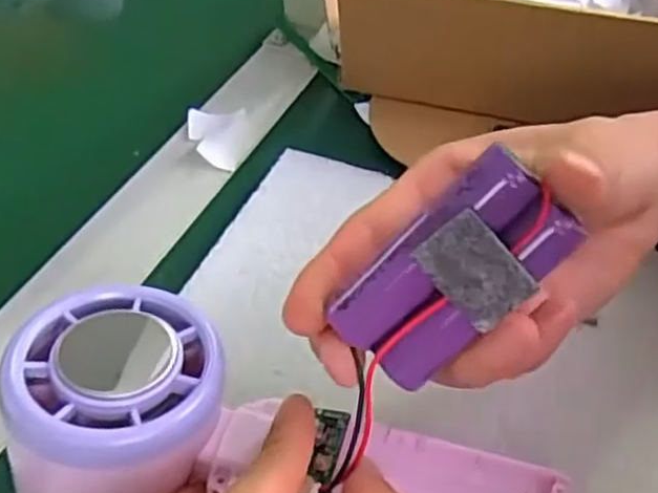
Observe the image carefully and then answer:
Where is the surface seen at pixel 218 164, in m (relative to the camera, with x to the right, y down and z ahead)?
(-0.050, -0.041, 0.377)

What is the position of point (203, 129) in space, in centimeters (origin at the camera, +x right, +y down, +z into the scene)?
(-6.0, -6.0, 39.1)

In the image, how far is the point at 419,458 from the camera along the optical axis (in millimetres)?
244

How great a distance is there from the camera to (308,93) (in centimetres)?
42.0

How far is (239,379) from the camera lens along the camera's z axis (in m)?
0.282

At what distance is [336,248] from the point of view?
0.729 feet

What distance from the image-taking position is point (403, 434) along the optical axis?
24.6 cm

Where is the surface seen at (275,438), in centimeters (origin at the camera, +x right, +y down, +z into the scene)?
(-1.3, 5.1, 21.1)

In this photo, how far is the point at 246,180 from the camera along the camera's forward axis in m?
0.360

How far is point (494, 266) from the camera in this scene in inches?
7.48

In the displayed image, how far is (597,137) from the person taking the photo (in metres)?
0.248

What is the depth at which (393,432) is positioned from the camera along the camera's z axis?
24.7 cm
